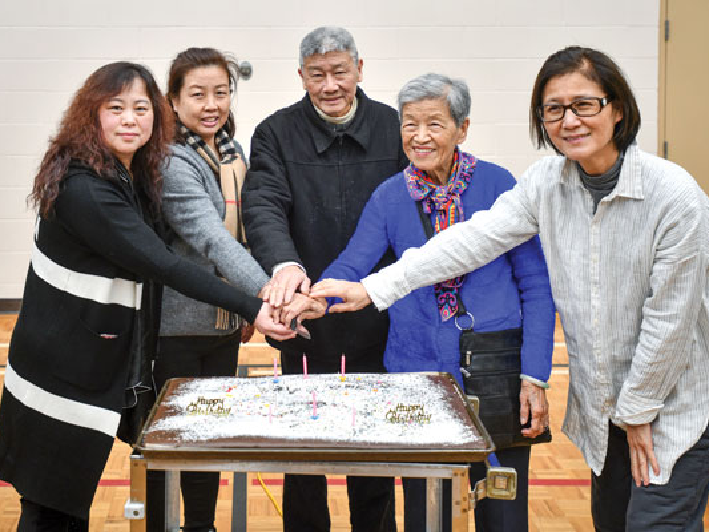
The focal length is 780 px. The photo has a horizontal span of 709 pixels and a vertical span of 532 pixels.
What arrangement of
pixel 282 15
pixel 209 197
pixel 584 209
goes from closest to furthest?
1. pixel 584 209
2. pixel 209 197
3. pixel 282 15

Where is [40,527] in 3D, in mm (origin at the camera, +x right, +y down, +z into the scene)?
(-734, 611, 1825)

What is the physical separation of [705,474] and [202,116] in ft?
5.08

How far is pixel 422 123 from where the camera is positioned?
1823mm

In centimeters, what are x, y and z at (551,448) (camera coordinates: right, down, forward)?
(84, 78, 329)

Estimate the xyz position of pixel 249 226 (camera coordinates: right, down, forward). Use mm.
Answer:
(-278, -104, 2059)

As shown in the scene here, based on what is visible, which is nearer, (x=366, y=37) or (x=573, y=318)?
(x=573, y=318)

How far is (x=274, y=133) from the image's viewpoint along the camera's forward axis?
2164mm

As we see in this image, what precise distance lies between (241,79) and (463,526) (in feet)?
15.4

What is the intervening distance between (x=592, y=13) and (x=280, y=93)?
2327mm

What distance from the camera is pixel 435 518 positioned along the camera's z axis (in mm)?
1616

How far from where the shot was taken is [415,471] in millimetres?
1424

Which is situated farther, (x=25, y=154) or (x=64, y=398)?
(x=25, y=154)

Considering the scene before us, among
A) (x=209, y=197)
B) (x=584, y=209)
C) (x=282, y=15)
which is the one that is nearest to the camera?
(x=584, y=209)

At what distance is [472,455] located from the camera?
4.57ft

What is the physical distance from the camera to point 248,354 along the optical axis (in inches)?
196

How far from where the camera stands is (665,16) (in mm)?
5561

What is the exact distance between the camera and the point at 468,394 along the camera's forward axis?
179cm

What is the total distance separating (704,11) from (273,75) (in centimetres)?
312

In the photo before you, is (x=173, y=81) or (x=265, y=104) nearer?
(x=173, y=81)

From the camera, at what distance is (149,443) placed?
1.43m

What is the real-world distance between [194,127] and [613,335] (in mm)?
1282

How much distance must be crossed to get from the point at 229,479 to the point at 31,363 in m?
1.46
